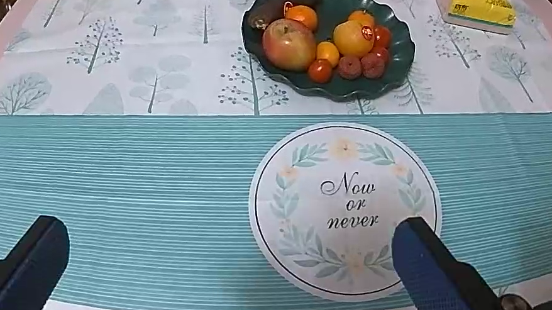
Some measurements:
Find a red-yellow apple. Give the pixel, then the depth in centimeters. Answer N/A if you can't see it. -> <289, 44>, 45.2 centimeters
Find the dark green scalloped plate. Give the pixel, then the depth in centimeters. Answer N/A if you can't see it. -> <402, 46>, 50.3 centimeters
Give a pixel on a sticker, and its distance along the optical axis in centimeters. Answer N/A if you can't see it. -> <368, 33>, 46.9 centimeters
